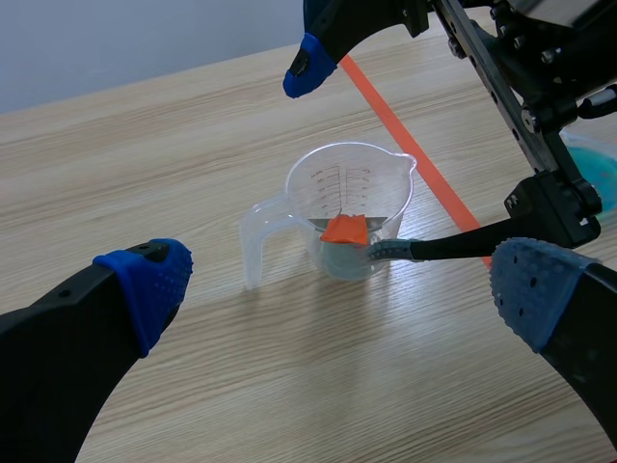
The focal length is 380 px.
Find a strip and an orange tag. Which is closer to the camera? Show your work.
Strip: pixel (440, 187), depth: about 38.3 cm
Orange tag: pixel (345, 229), depth: about 25.2 cm
Comparison: 25.2 < 38.3
Closer to the camera: orange tag
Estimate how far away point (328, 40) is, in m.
0.186
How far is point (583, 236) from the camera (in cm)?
13.8
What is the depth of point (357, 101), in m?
0.479
